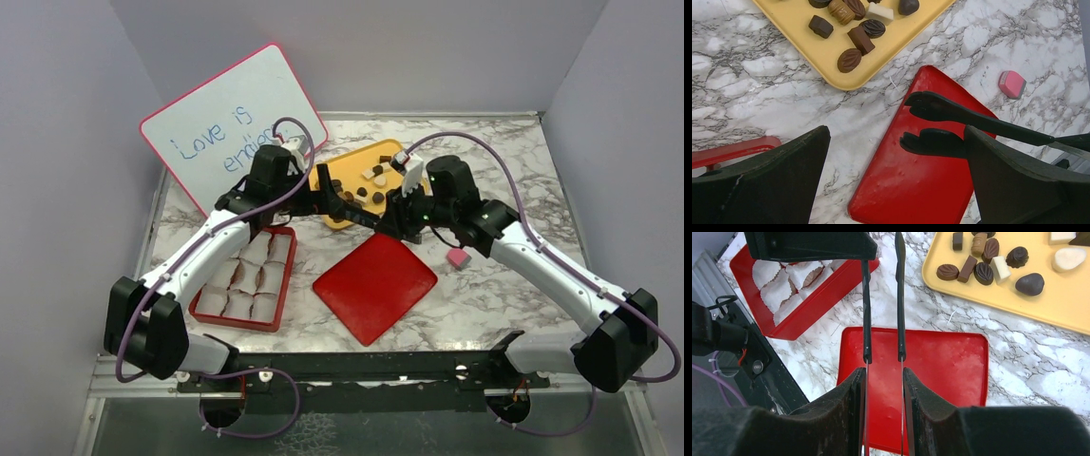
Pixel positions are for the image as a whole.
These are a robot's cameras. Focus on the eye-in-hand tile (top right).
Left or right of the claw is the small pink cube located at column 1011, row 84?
Right
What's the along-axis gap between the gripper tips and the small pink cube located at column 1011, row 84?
219 millimetres
